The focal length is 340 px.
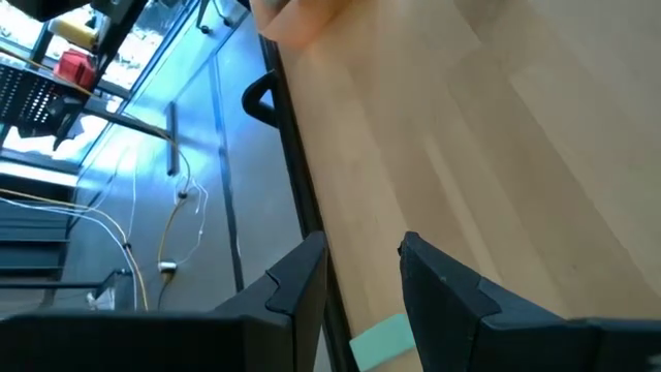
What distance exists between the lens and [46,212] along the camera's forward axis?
4.012 meters

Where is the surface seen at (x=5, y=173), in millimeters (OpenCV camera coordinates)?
(-3888, -201, 3930)

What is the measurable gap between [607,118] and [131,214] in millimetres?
3512

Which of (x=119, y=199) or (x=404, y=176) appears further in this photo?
(x=119, y=199)

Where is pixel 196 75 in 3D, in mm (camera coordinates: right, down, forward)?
(-1163, -970, 2831)

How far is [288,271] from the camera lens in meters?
0.075

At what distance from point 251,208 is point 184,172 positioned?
3.355 feet

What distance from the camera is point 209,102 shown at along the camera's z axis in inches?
101.28

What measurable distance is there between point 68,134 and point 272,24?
2.361 meters

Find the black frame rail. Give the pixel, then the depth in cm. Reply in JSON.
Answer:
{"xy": [294, 177], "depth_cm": 43.3}

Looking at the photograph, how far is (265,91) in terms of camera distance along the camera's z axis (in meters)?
0.506

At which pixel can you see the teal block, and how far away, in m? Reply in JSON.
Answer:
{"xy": [384, 339], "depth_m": 0.306}

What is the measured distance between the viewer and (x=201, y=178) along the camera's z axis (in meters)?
2.363

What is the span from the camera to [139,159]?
3271mm

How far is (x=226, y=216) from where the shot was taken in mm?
2015

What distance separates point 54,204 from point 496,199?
5.264m

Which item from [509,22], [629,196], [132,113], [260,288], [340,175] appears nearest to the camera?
[260,288]

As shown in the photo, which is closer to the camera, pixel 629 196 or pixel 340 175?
pixel 629 196

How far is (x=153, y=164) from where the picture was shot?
301.8 cm
